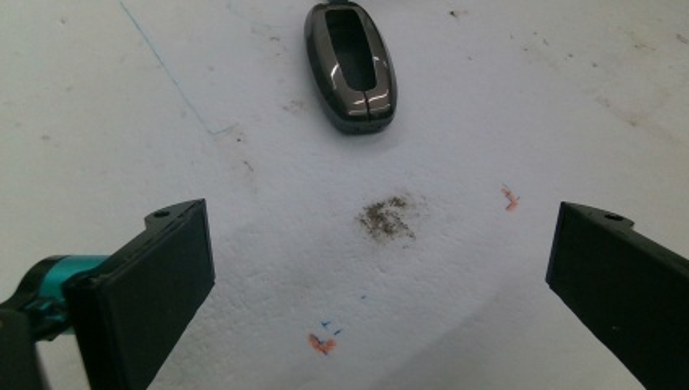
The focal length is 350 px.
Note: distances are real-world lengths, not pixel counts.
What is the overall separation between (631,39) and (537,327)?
0.685 feet

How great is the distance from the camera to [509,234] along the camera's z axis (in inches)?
5.74

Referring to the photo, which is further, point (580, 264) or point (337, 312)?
point (337, 312)

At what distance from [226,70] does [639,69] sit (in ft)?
0.784

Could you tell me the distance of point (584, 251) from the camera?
8.3 centimetres

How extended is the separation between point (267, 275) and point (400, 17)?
0.589ft

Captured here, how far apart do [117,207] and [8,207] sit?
0.042 m

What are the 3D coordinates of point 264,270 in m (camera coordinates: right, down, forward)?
(-0.030, 0.028, 0.132)

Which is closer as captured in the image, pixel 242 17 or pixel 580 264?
pixel 580 264

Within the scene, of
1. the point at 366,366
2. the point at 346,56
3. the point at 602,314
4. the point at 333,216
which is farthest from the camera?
the point at 346,56

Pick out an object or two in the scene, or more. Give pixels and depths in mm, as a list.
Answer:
- dark oval key fob [350, 67]: 169 mm

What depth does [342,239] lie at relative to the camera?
141 millimetres

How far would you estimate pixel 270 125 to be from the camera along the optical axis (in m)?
0.169

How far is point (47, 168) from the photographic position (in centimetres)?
15.1

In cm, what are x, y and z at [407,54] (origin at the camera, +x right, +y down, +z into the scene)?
(3.6, -8.1, 20.2)

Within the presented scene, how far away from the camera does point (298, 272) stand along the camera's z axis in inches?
5.23

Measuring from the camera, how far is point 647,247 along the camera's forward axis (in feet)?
0.227

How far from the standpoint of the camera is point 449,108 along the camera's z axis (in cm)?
18.2
